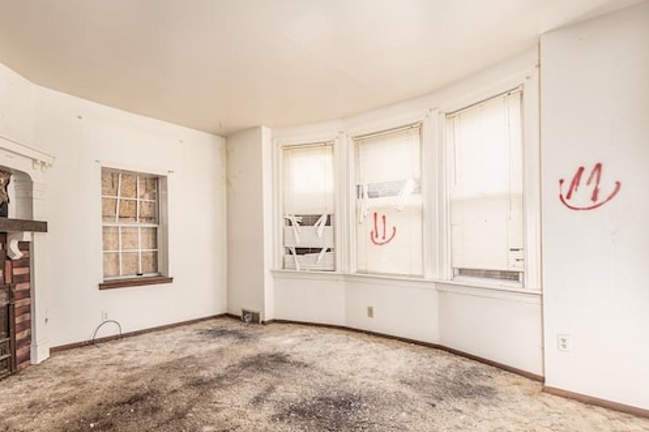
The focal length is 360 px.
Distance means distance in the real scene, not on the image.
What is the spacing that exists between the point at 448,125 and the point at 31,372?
4.43 metres

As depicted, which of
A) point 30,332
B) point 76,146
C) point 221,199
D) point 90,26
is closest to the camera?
point 90,26

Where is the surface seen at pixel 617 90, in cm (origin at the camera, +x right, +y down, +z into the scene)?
(191, -82, 255)

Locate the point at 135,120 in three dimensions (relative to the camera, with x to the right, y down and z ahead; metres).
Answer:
(-2.28, -1.14, 4.16)

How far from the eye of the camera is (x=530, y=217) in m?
3.00

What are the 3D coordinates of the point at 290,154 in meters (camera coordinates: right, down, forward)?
(-0.48, -0.82, 4.84)

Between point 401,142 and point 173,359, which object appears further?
point 401,142

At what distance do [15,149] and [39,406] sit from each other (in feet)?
6.61

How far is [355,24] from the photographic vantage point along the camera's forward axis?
2554 mm

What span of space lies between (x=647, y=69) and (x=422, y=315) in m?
2.58

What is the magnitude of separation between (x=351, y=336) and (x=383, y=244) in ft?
3.67

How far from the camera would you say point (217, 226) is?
5.02 meters

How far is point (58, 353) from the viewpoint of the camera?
3304mm

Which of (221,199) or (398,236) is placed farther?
(221,199)

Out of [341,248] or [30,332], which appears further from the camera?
[341,248]

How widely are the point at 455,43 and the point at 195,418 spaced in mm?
3267

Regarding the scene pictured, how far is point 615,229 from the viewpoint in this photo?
8.23 feet

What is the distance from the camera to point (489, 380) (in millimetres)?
2908

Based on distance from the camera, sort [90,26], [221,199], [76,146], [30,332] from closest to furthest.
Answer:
1. [90,26]
2. [30,332]
3. [76,146]
4. [221,199]

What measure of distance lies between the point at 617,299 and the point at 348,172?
276cm

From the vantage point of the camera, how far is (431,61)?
10.4ft

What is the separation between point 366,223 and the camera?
169 inches

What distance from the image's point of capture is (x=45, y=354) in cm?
311
